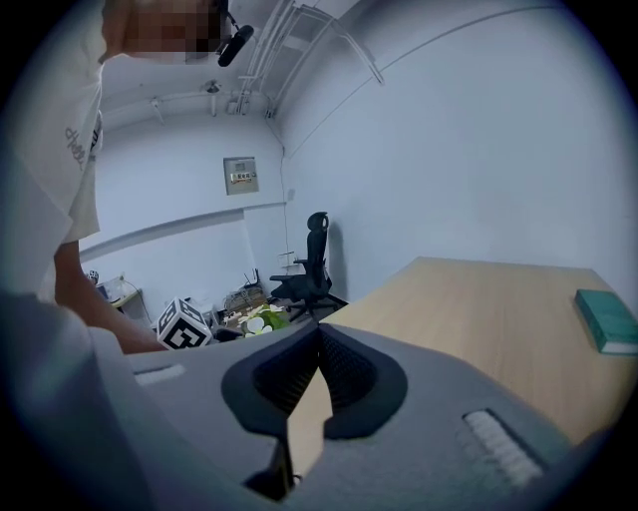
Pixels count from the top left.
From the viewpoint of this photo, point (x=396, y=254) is 103cm away.
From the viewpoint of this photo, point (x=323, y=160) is 136cm away.
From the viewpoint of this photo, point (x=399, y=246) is 99cm away.
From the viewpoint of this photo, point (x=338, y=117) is 104cm away.
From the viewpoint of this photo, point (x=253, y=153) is 177cm away.
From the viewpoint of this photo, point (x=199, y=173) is 145cm away.
